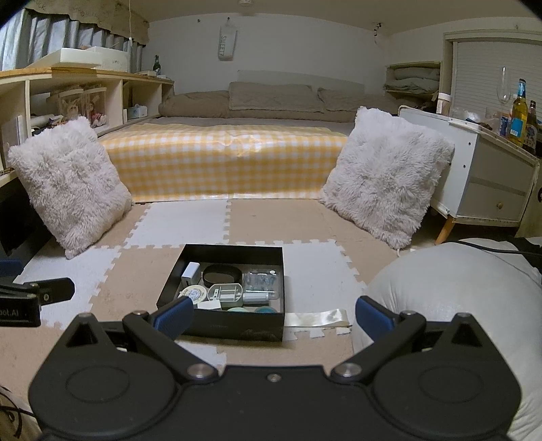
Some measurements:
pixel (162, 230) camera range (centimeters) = 66.8
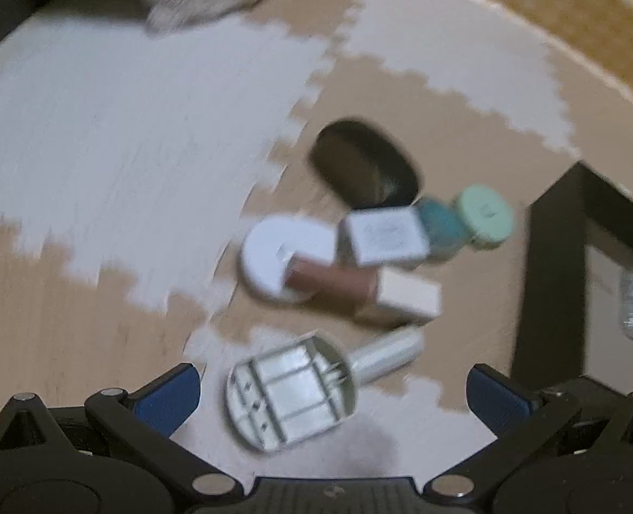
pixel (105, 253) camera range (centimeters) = 21.9
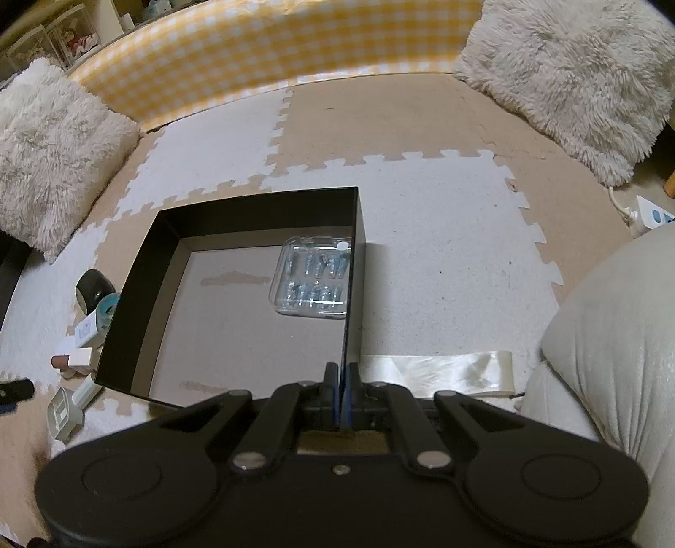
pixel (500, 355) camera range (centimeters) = 21.3
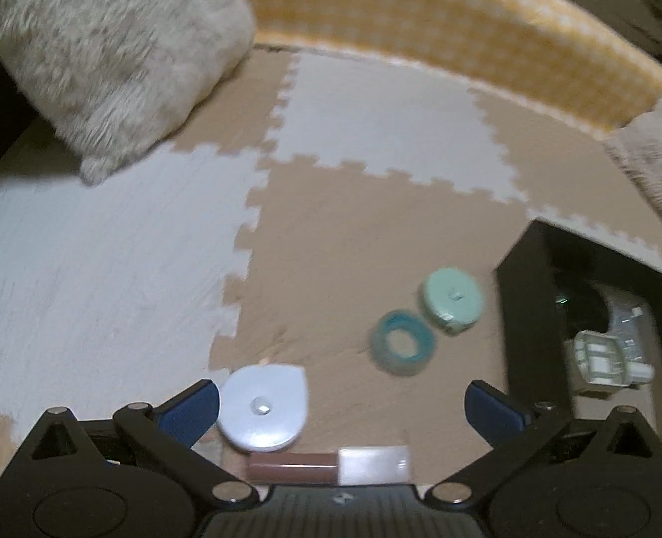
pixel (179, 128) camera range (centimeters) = 35.2
